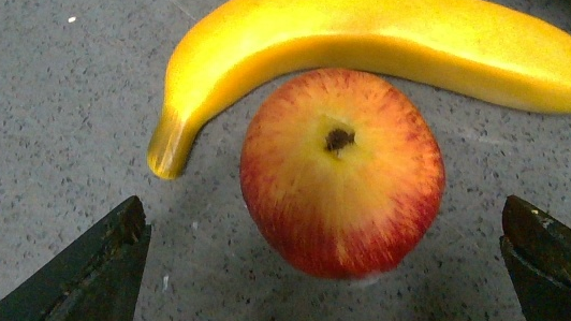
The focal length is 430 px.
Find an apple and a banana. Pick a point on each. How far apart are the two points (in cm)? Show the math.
Apple: at (341, 172), depth ≈ 12.4 cm
Banana: at (363, 37), depth ≈ 17.6 cm
Offset in the image plane ≈ 5.1 cm
Depth offset = 17.6 - 12.4 = 5.2 cm
Distance = √(offset in the image plane² + depth offset²) = √(5.1² + 5.2²) = 7.3 cm
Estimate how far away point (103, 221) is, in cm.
8.5
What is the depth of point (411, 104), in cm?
13.8
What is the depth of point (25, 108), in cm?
21.5
